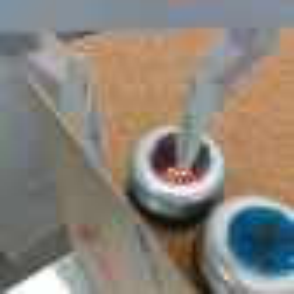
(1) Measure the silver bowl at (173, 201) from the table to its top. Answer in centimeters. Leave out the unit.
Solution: 4.1
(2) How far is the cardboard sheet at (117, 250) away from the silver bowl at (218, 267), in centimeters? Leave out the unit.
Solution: 19.0
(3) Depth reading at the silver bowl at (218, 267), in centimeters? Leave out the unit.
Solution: 20.5
